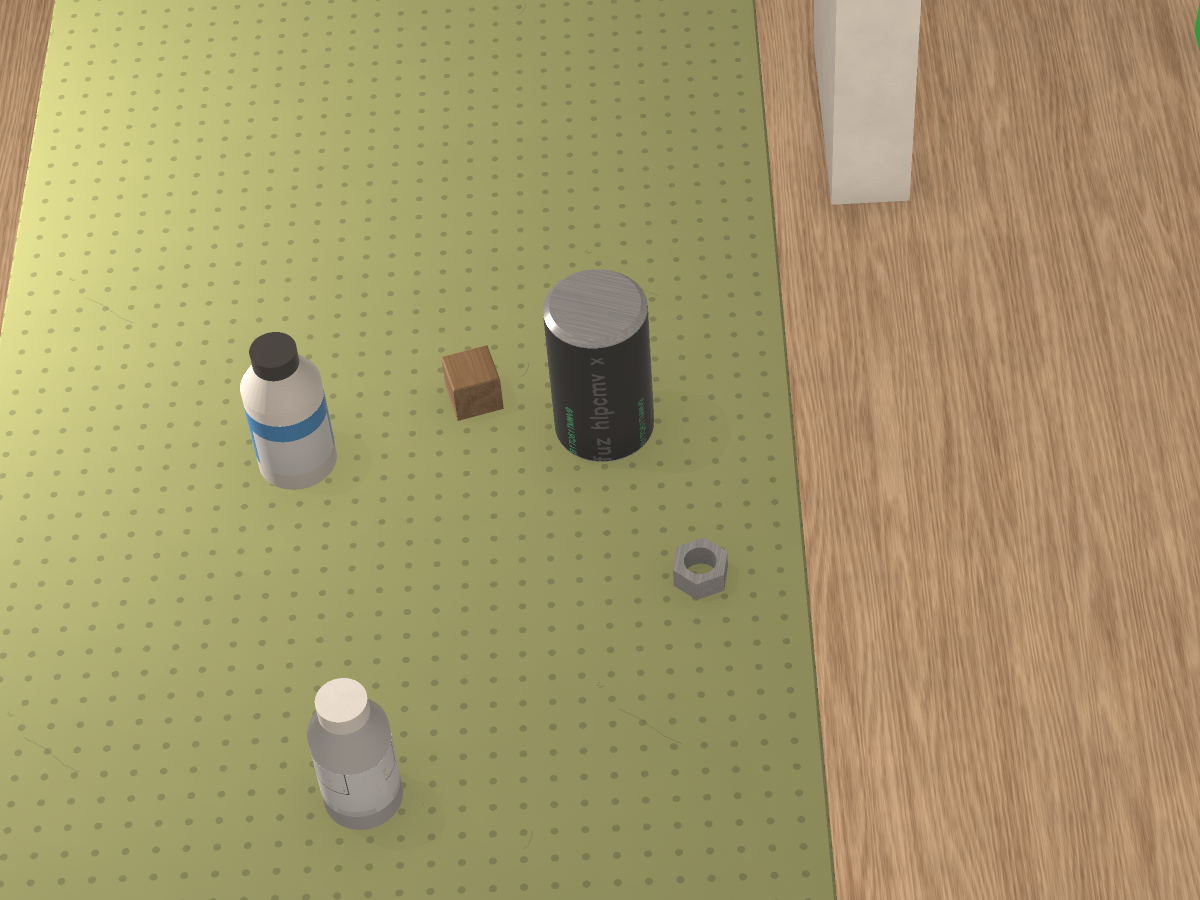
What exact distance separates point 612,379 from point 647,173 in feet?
0.921

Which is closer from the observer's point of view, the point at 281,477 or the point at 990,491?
the point at 281,477

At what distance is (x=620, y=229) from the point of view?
1.829 metres

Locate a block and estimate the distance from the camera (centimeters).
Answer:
(472, 382), 170.5 centimeters

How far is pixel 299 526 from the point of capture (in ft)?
5.503

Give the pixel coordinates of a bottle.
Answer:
(287,414)

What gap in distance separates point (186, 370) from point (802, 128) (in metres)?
1.261

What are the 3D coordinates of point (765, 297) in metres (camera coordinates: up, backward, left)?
(0.105, -1.781, -0.114)

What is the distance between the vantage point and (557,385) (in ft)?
5.426

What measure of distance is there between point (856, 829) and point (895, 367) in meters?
0.547

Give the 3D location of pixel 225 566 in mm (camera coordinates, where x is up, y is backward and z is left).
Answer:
(-75, -1660, 240)

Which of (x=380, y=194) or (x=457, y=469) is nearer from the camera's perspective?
(x=457, y=469)

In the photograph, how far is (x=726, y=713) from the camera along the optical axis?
1.570 m

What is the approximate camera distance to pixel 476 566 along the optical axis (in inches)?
64.95

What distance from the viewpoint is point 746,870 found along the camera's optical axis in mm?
1502

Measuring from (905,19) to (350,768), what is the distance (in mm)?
1351

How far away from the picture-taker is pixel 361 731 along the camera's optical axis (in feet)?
4.829

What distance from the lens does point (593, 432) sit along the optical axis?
5.477 feet

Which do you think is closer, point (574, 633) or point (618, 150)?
point (574, 633)
